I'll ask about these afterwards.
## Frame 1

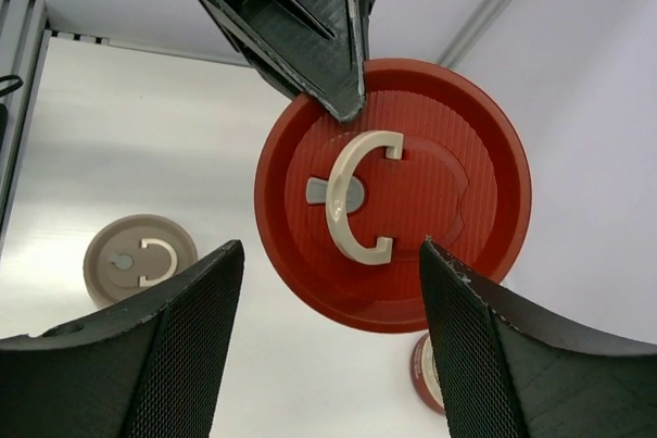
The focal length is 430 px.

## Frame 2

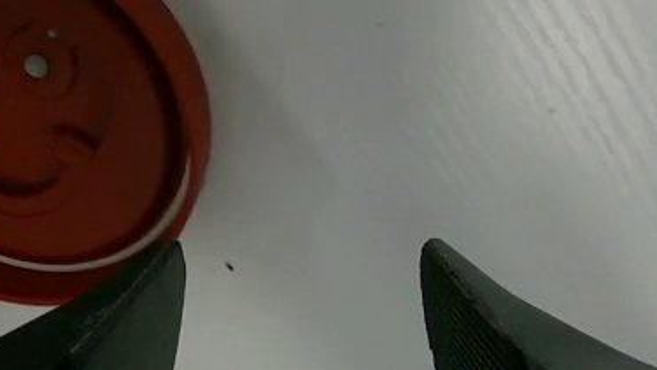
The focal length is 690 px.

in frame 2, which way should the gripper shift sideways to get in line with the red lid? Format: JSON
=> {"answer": "left"}
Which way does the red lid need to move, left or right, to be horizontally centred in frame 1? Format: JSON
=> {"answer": "left"}
